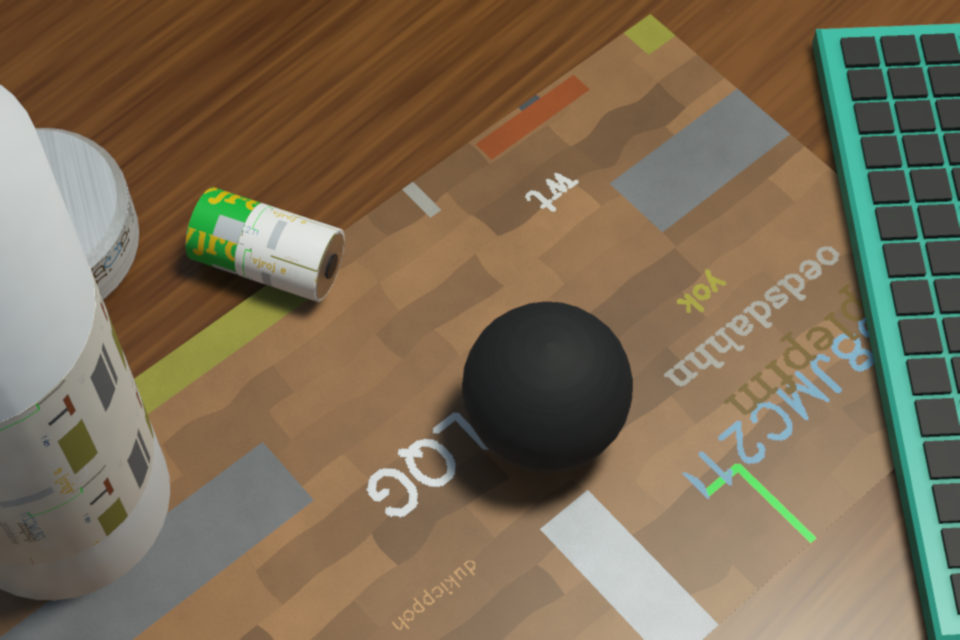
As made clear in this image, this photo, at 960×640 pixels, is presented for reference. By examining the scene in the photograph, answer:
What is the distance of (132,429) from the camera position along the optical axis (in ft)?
1.97

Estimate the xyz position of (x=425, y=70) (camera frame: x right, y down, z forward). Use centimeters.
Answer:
(-2.6, -11.9, 78.0)

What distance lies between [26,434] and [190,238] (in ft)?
0.62

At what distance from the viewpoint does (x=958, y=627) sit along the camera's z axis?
633 mm

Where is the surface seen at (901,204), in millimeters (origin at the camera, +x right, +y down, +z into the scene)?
(187, -51, 728)

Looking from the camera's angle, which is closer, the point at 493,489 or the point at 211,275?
the point at 493,489

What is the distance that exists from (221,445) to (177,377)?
3.8 cm

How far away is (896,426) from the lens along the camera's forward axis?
67.6cm

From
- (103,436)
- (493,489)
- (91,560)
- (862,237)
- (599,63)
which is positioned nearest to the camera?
(103,436)

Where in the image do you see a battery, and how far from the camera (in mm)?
[265, 244], 695 mm

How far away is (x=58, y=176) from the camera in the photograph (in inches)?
27.84

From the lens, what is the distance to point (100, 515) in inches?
23.83

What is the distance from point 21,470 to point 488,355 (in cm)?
18.5

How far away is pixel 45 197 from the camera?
0.47 m

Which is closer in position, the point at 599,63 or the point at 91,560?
the point at 91,560

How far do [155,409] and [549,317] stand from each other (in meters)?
0.18

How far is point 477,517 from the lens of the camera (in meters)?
0.67

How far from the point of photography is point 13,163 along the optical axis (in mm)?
460
